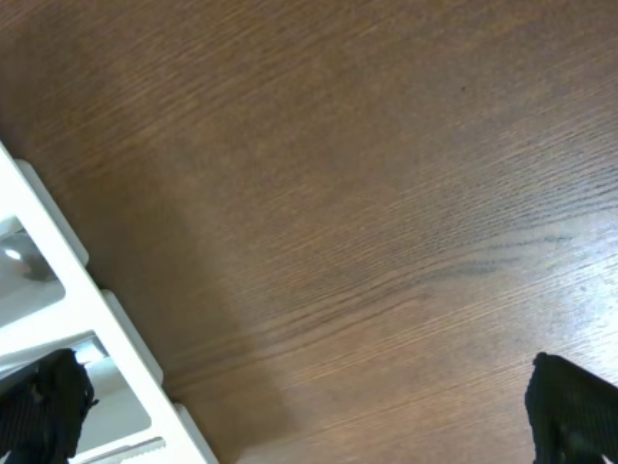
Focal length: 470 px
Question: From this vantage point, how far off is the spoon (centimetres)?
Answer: 34.5cm

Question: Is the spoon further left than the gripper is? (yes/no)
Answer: Yes

